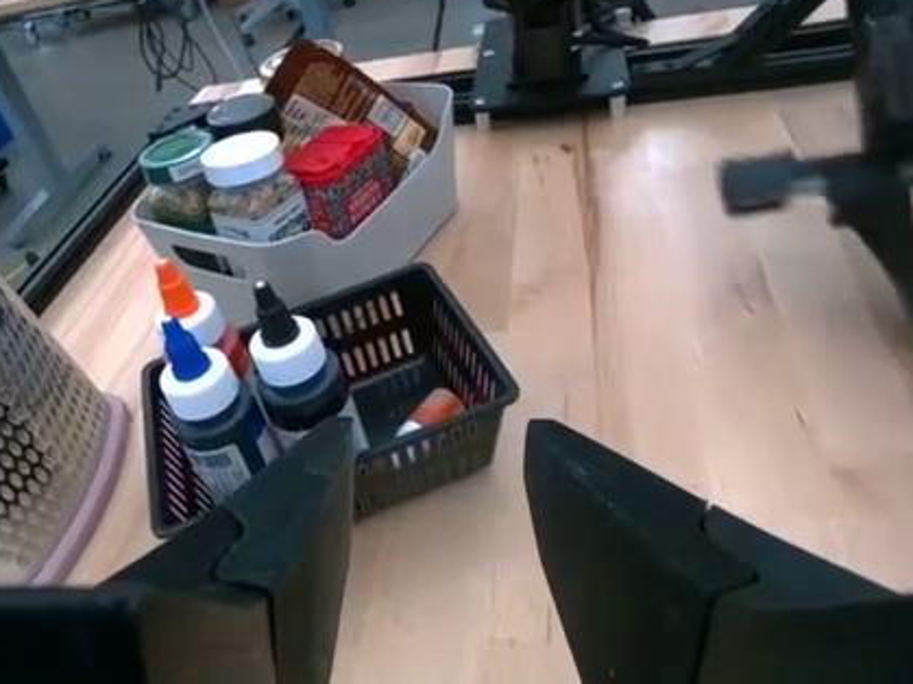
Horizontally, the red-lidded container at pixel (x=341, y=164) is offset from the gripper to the left.
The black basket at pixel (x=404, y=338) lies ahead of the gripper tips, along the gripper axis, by 26.1 cm.
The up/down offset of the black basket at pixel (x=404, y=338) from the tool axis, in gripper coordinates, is 7.8 cm down.
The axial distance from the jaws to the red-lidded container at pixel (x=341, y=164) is 32.7 cm.
